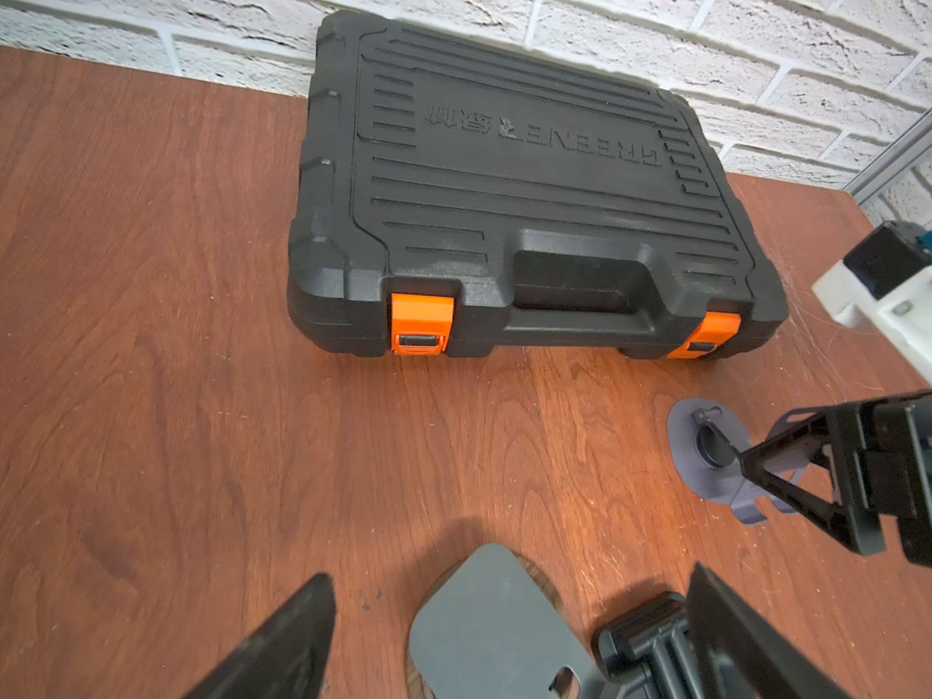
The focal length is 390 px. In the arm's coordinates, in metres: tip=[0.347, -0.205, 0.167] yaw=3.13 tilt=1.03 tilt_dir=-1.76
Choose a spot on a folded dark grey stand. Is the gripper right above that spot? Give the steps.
Folded dark grey stand: at (483, 624)
Going straight down, the gripper lands at: (447, 596)
Error right in the picture: about 0.020 m
Error up in the picture: about -0.012 m
Picture right, in the arm's axes = (cos(yaw), sin(yaw)) = (cos(3.13), sin(3.13)) = (-1.000, 0.012)
Picture up, in the arm's axes = (-sin(yaw), cos(yaw)) = (-0.012, -1.000)
Move = error right * picture right + error up * picture up = 0.020 * (-1.000, 0.012) + (-0.012) * (-0.012, -1.000) = (-0.020, 0.012) m
Goal = tip + move = (0.347, -0.205) + (-0.020, 0.012) = (0.327, -0.193) m
Distance to move = sqrt((-0.020)^2 + 0.012^2) = 0.023 m
Lined up (within 0.02 m)? 0.023 >= 0.02, so no
